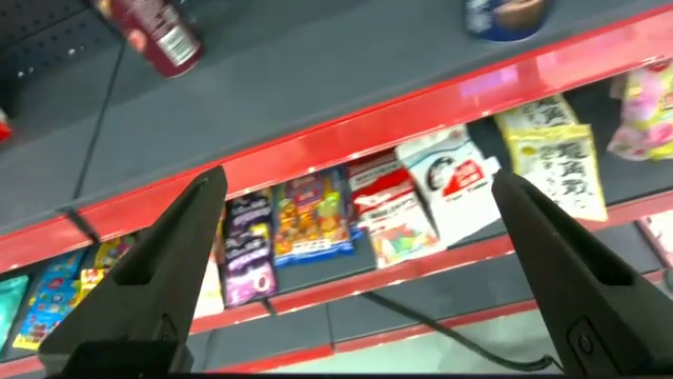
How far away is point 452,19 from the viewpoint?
301 millimetres

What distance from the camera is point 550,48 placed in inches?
10.20

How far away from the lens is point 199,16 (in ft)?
1.54

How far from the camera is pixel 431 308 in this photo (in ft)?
3.15

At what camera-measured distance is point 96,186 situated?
1.147 feet

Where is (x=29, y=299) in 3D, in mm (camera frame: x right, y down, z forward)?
(-745, 245, 834)

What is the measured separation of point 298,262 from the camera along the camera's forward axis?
688mm

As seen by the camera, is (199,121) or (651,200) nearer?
(199,121)

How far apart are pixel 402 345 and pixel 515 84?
90.5 cm

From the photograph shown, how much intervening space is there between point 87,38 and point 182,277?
23.31 inches

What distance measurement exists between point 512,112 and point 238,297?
66.6 cm

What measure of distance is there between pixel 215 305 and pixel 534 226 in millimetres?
711

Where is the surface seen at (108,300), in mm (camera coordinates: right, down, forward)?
(-48, 22, 73)

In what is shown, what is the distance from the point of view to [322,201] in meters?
0.71

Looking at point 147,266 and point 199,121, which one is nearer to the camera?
point 147,266

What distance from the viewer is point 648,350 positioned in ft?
0.22

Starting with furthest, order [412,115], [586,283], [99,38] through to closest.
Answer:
[99,38] → [412,115] → [586,283]

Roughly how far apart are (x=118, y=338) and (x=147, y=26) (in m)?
0.39

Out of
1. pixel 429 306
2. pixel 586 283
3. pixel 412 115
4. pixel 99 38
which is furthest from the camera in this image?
pixel 429 306

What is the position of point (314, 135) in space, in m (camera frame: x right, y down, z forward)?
(-0.018, -0.054, 0.299)

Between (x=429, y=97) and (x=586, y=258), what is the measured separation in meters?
0.21

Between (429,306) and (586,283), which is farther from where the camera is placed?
(429,306)

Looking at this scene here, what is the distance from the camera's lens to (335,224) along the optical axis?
0.68 metres
